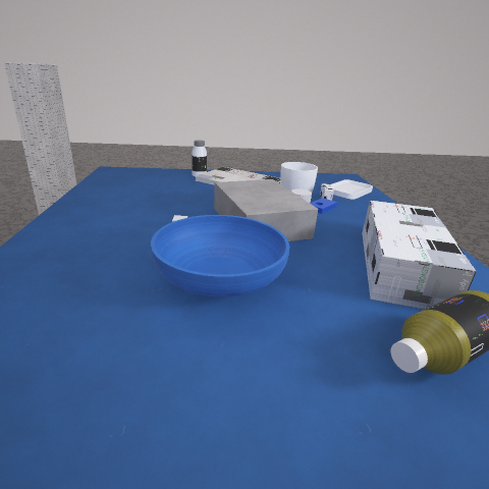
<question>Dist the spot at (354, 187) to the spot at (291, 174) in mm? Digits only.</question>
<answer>210</answer>
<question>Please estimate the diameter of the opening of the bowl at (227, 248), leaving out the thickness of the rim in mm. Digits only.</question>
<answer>185</answer>
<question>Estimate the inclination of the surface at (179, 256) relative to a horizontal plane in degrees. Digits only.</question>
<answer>34</answer>
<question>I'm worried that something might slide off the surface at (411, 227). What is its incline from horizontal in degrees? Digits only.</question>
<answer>0</answer>
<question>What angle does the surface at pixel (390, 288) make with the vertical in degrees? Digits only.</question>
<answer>0</answer>
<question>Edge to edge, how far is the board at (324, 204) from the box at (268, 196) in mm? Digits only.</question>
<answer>69</answer>
